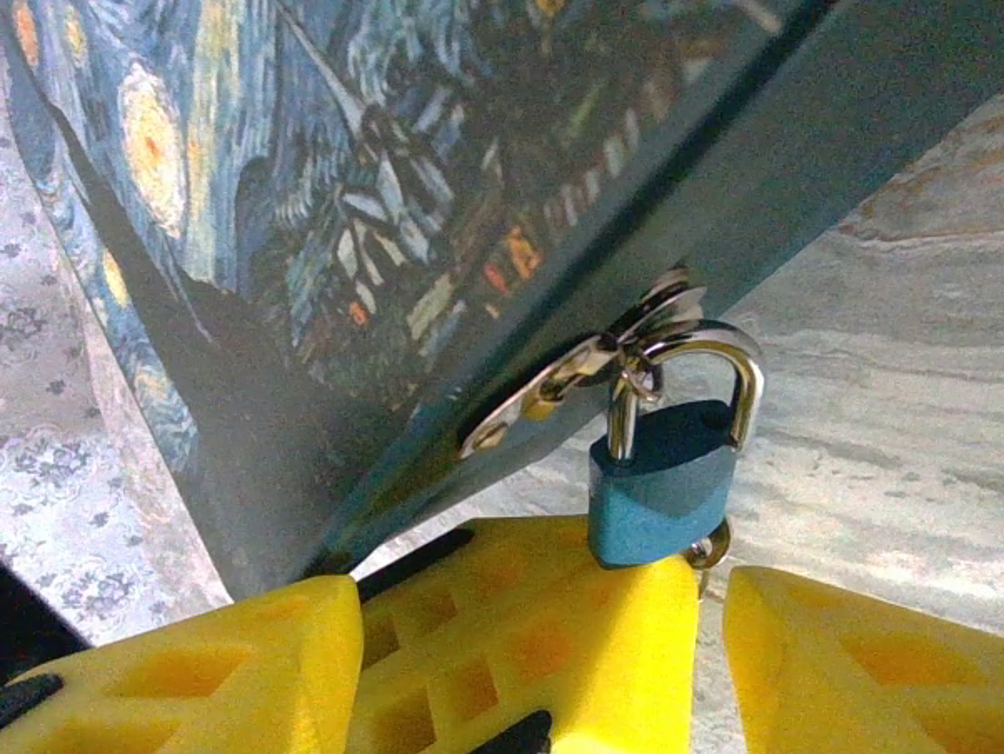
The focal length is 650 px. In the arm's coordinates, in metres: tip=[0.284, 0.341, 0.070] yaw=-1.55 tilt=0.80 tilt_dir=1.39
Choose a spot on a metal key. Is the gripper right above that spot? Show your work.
Metal key: pixel (714, 544)
Going straight down, the gripper lands at: (623, 550)
Gap right in the image ~ 0.004 m
Gap up in the image ~ -0.008 m
Image right, in the arm's axes = (cos(yaw), sin(yaw)) = (cos(-1.55), sin(-1.55)) = (0.021, -1.000)
Image up, in the arm's axes = (-sin(yaw), cos(yaw)) = (1.000, 0.021)
Move = gap right * image right + gap up * image up = 0.004 * (0.021, -1.000) + (-0.008) * (1.000, 0.021) = (-0.008, -0.004) m
Target = tip + move = (0.284, 0.341) + (-0.008, -0.004) = (0.276, 0.337) m
Distance to move = sqrt((-0.008)**2 + (-0.004)**2) = 0.009 m
Lined up (within 0.02 m)? 0.009 < 0.02, so yes
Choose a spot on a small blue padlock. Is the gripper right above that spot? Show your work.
Small blue padlock: pixel (659, 482)
Going straight down, the gripper lands at: (623, 550)
Gap right in the image ~ 0.006 m
Gap up in the image ~ 0.015 m
Image right, in the arm's axes = (cos(yaw), sin(yaw)) = (cos(-1.55), sin(-1.55)) = (0.021, -1.000)
Image up, in the arm's axes = (-sin(yaw), cos(yaw)) = (1.000, 0.021)
Move = gap right * image right + gap up * image up = 0.006 * (0.021, -1.000) + 0.015 * (1.000, 0.021) = (0.015, -0.006) m
Target = tip + move = (0.284, 0.341) + (0.015, -0.006) = (0.299, 0.335) m
Distance to move = sqrt(0.015**2 + (-0.006)**2) = 0.016 m
Lined up (within 0.02 m)? 0.016 < 0.02, so yes
